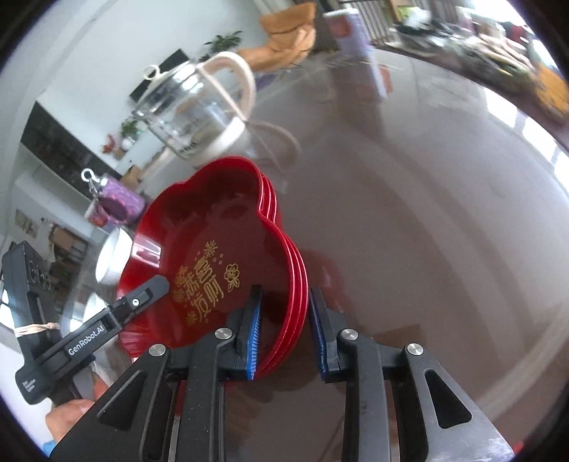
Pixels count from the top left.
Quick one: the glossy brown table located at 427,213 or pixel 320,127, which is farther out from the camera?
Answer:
pixel 320,127
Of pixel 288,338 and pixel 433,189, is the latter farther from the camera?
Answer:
yes
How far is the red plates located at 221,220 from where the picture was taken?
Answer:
18.7 centimeters
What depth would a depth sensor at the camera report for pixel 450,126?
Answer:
17.4 centimeters
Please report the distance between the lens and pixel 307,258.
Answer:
19.2 centimeters
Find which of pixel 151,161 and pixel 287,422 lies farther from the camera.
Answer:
pixel 151,161
